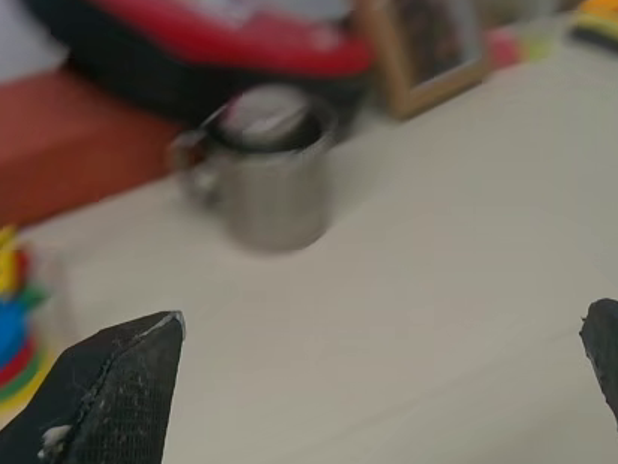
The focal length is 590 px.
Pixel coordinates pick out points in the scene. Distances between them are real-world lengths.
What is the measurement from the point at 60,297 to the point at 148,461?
0.331m

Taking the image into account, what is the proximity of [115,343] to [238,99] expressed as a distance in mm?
343

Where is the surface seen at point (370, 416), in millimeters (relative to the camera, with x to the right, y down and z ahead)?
(31, 95, 295)

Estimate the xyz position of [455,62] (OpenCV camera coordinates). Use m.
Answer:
(0.139, -0.160, 0.565)

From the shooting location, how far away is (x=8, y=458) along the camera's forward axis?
6.2 cm

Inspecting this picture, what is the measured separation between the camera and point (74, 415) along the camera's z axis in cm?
6.6

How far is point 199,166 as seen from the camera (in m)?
0.409

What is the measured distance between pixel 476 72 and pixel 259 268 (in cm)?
32.0

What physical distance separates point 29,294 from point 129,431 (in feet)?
1.104

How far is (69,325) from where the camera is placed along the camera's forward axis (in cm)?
36.0

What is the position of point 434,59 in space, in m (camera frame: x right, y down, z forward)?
(0.116, -0.159, 0.551)

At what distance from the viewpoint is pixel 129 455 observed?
7.5cm

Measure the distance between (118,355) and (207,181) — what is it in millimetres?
348

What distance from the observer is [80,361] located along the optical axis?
3.04 inches

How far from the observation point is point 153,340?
0.289 feet

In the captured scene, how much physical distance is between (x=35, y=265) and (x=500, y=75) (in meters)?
0.462

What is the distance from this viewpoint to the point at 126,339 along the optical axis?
0.272ft

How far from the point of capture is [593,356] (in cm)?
10.0
